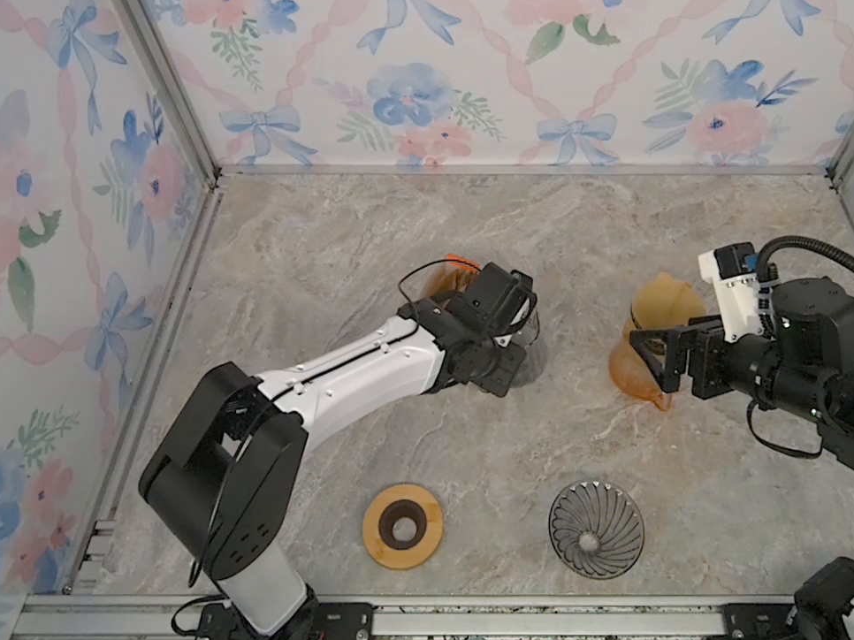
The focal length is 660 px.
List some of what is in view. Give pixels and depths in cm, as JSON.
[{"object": "grey glass dripper", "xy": [596, 527], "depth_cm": 81.6}, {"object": "wooden dripper ring", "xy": [402, 524], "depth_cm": 83.8}]
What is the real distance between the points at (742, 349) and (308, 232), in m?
0.770
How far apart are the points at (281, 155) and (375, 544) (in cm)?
74.7
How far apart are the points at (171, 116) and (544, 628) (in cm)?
97.6
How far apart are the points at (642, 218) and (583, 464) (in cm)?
47.0
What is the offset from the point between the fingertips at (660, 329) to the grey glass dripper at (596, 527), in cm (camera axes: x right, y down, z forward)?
-5.8, 25.6, 8.2
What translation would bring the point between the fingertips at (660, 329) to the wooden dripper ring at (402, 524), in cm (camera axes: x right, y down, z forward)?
-30.0, 26.2, 10.5
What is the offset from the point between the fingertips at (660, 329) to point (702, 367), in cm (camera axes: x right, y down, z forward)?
1.1, 2.1, -10.8
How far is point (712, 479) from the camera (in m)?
0.882
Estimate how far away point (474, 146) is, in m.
1.250
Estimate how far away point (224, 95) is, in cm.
116.0
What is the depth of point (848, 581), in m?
0.670
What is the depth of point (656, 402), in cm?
92.0
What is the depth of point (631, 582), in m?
0.800
